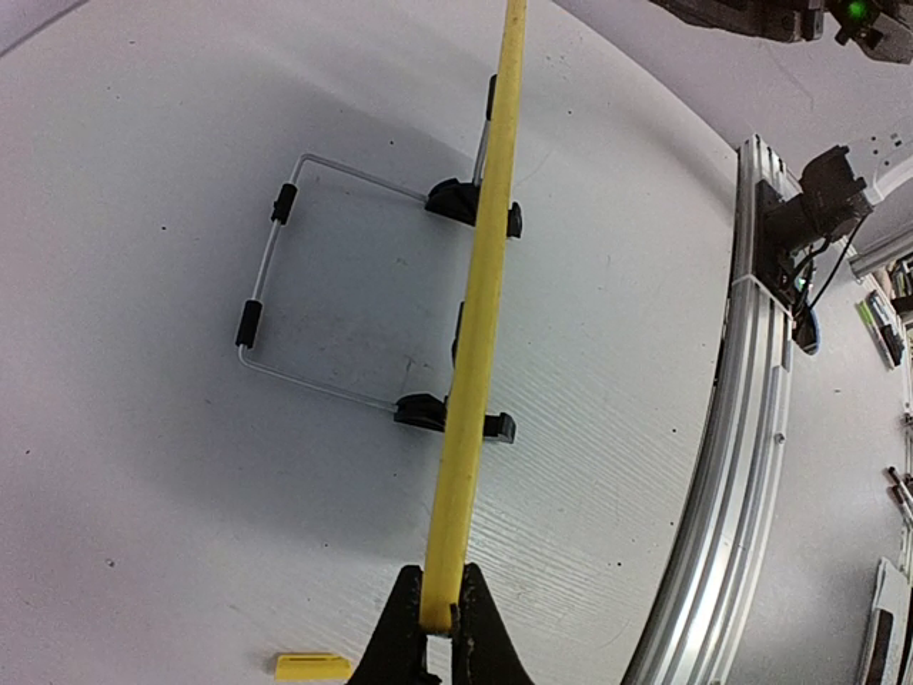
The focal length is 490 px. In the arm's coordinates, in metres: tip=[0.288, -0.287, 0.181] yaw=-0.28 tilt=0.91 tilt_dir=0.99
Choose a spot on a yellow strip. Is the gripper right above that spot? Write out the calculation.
Yellow strip: at (448, 538)
Going straight down, the gripper lands at: (333, 548)
Offset right in the image ~ -0.011 m (measured parallel to the ground, though from here the point appears right of the landing spot)
Offset up in the image ~ 0.008 m
Image right, in the arm's axes = (cos(yaw), sin(yaw)) = (cos(-0.28), sin(-0.28)) = (0.961, -0.276)
Image up, in the arm's axes = (-sin(yaw), cos(yaw)) = (0.276, 0.961)
Move = offset right * image right + offset up * image up = -0.011 * (0.961, -0.276) + 0.008 * (0.276, 0.961) = (-0.008, 0.011) m
New position = tip + move = (0.288, -0.287) + (-0.008, 0.011) = (0.280, -0.276) m
Length of the move = sqrt((-0.008)**2 + 0.011**2) = 0.014 m
Lined up (within 0.02 m)? 0.014 < 0.02, so yes
